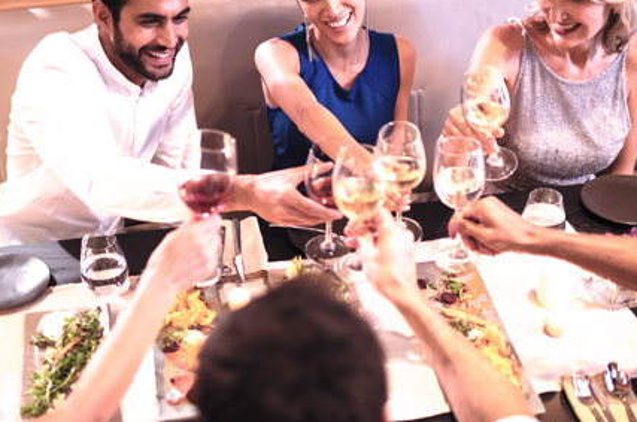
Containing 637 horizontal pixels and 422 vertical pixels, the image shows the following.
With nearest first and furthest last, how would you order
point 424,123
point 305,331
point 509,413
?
point 305,331
point 509,413
point 424,123

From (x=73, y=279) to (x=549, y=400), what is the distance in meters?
1.04

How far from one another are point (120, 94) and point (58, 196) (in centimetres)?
36

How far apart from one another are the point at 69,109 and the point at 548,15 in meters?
1.39

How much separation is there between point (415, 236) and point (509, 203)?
29 cm

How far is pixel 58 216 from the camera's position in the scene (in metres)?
2.41

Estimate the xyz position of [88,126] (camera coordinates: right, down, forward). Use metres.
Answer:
(-0.62, -0.23, 2.13)

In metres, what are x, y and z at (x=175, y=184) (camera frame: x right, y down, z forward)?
(-0.36, -0.07, 1.97)

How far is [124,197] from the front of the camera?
1981 millimetres

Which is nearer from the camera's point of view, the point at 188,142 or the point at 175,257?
the point at 175,257

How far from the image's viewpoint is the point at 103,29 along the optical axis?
2.24m

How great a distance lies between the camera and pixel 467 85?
79.4 inches

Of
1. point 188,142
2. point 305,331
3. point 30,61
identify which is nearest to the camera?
point 305,331

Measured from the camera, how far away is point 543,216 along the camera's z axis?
1913 millimetres

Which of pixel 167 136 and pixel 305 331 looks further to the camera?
pixel 167 136

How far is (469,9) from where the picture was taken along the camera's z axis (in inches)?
117

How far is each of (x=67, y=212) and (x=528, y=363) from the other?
58.3 inches

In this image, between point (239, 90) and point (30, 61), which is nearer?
point (30, 61)

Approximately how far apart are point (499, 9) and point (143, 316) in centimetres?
217

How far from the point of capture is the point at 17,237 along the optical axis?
2.45 m

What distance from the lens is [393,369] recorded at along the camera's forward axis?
1503 millimetres

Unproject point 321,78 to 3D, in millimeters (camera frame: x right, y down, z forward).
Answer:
(8, -423, 2562)

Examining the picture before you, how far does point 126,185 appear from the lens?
197 centimetres
